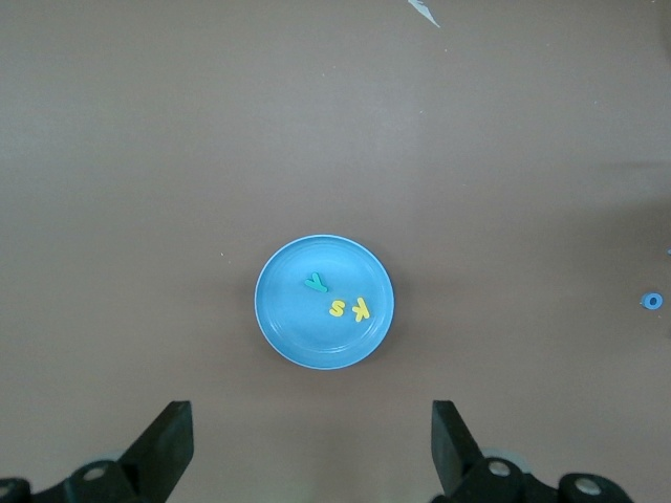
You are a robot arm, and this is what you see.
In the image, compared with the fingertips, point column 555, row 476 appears lower.
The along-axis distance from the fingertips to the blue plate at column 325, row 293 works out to 42.9 centimeters.
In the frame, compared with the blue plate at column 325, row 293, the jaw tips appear lower.
